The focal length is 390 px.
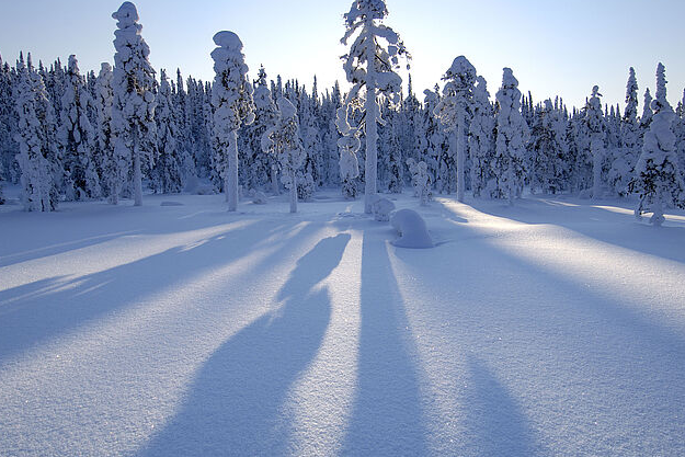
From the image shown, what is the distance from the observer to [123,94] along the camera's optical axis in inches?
1059

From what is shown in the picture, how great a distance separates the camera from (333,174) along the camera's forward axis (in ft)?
218

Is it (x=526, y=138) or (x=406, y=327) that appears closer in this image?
(x=406, y=327)

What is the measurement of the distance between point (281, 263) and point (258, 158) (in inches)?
1575

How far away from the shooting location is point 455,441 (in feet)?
9.54

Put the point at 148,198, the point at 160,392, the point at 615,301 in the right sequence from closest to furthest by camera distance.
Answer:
the point at 160,392 < the point at 615,301 < the point at 148,198

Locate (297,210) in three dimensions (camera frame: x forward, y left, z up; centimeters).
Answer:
(2533, 288, 114)

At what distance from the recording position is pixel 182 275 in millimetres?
8540

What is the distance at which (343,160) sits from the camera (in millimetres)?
26040

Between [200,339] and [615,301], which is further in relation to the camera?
[615,301]

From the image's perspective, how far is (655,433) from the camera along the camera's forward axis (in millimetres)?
2918

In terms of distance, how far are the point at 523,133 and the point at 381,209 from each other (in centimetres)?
1893

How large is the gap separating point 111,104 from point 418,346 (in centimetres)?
3454

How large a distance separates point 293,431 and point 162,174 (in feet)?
159

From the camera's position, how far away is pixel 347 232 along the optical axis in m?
15.4

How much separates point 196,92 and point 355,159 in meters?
61.7

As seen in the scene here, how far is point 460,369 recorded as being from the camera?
4035 millimetres

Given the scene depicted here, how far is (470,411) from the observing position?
3296 millimetres

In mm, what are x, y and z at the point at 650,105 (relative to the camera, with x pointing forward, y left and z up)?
(22009, -17896, 7134)

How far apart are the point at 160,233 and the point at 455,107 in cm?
2469

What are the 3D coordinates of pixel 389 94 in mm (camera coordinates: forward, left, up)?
(20034, -2449, 6904)

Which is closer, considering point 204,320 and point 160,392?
point 160,392

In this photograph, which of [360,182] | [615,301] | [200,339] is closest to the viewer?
[200,339]
